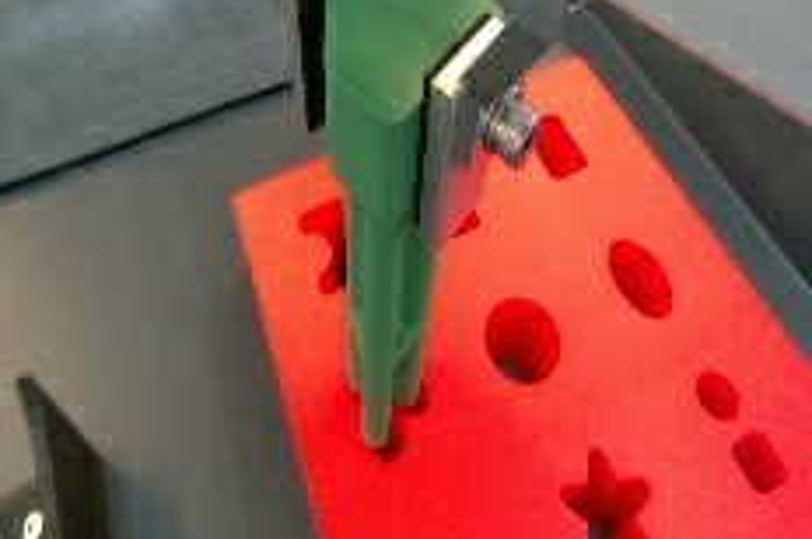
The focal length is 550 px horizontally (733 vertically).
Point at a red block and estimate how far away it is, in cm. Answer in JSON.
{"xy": [603, 456], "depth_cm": 23.3}
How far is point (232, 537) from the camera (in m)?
0.270
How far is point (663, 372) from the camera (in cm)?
24.8
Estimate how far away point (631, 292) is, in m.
0.293
